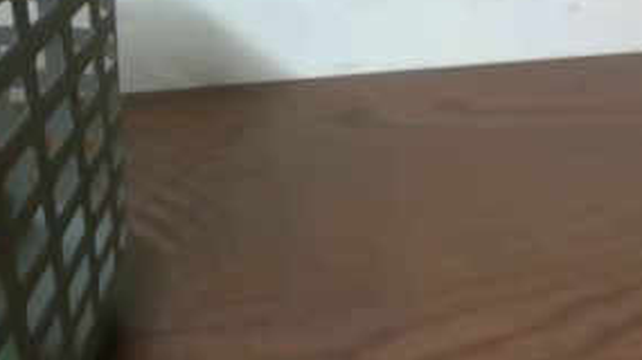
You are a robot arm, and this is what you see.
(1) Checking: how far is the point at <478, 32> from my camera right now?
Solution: roughly 62.3 cm
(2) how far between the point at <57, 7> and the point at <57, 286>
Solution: roughly 9.6 cm
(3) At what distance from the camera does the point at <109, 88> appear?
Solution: roughly 30.8 cm
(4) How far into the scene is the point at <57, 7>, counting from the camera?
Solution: roughly 23.3 cm
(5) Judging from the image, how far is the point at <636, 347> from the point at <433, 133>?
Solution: roughly 22.6 cm
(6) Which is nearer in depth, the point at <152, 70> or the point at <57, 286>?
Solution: the point at <57, 286>
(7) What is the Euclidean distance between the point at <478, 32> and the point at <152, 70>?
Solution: roughly 27.6 cm
